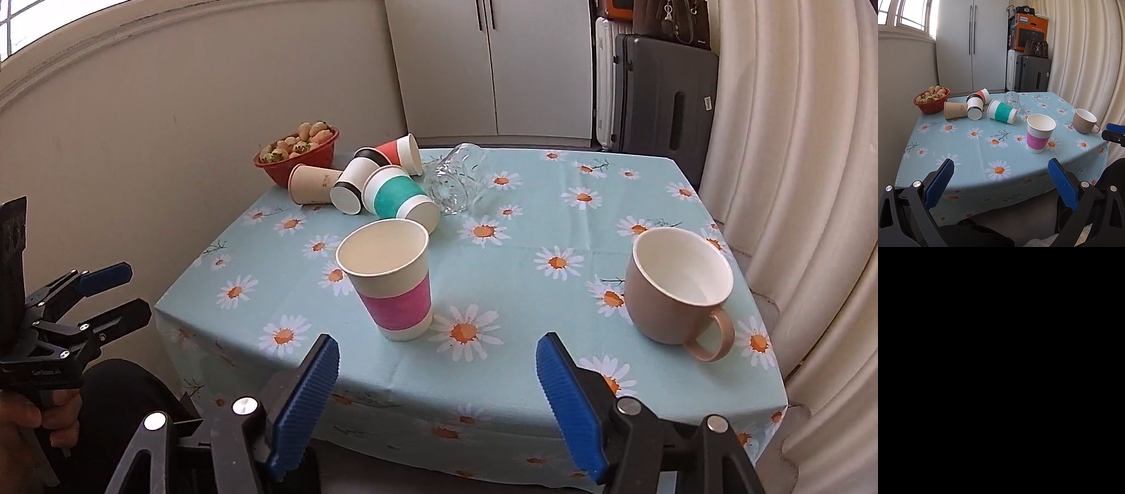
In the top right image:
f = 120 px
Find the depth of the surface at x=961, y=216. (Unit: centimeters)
29.7
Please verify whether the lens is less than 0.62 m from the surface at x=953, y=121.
yes
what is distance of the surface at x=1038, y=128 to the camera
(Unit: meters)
0.306
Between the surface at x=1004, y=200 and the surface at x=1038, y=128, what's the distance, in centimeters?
25.9
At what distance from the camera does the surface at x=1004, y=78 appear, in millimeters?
1740
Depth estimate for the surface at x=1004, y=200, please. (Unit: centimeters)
32.8
